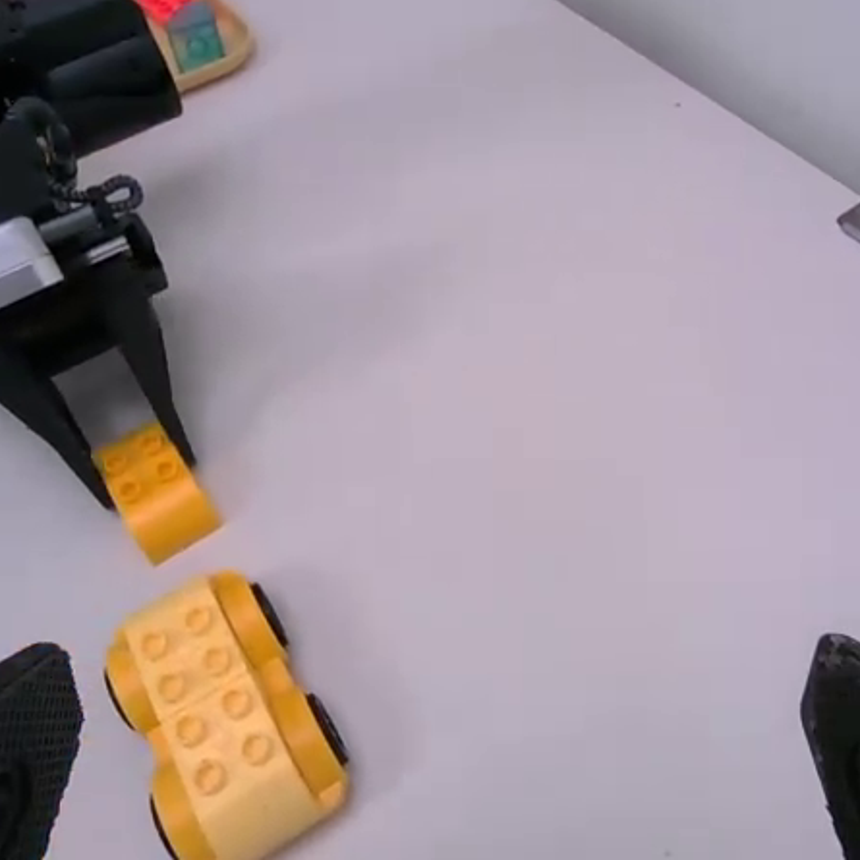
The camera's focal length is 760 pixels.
(1) Out of the black wheel at 325,723 and the block at 163,503, which is closer in? Answer in JSON.
Solution: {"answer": "black wheel"}
(2) Can I get the width of the block at 163,503, in cm? Answer in JSON.
Solution: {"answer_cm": 3.2}
(3) How long is the block at 163,503, in cm? Answer in JSON.
Solution: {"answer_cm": 5.4}
